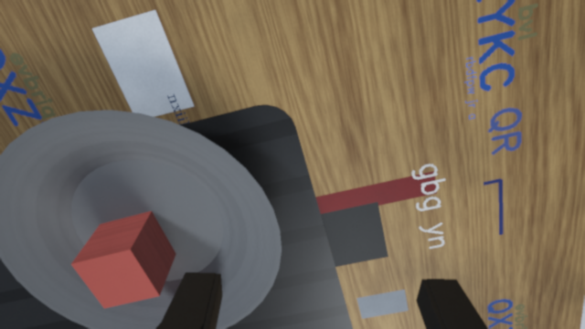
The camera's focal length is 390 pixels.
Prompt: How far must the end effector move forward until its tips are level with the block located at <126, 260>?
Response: 5.4 centimeters

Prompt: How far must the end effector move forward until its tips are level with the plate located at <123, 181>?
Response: 8.5 centimeters

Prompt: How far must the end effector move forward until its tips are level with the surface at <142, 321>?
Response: 7.2 centimeters

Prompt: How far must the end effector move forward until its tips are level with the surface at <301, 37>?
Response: 9.1 centimeters

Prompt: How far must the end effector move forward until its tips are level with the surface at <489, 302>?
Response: 8.8 centimeters

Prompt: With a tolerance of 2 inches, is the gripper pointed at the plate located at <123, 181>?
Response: no

